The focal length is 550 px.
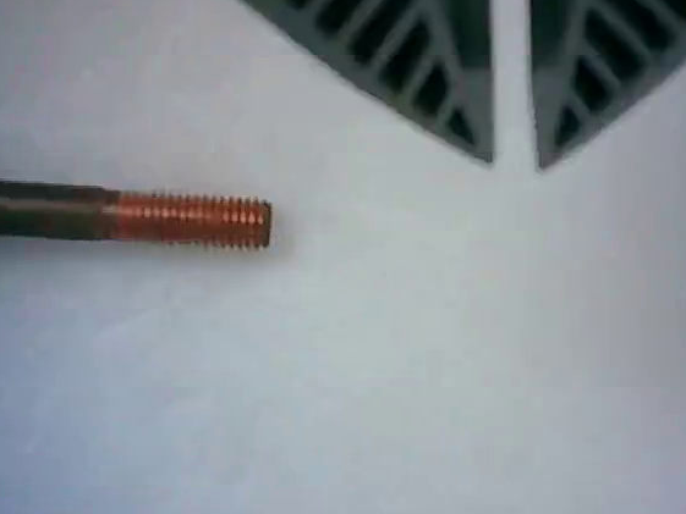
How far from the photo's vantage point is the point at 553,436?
8.25 inches

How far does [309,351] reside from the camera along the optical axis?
0.228 m

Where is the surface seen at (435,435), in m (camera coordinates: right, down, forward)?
(0.037, 0.070, 0.216)

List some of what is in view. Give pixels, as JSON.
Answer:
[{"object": "bolt", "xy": [188, 219]}]

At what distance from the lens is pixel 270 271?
0.235 metres

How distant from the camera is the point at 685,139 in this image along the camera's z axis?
215 mm

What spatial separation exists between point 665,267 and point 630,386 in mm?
47

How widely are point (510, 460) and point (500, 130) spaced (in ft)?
0.429

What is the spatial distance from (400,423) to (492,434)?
0.117ft

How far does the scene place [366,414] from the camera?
0.221 meters

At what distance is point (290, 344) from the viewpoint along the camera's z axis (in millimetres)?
230

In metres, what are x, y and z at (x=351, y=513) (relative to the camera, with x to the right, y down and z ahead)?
(0.003, 0.102, 0.217)

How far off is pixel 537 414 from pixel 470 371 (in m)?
0.029

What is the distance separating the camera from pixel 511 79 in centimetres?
22.8

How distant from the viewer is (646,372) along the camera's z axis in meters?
0.207
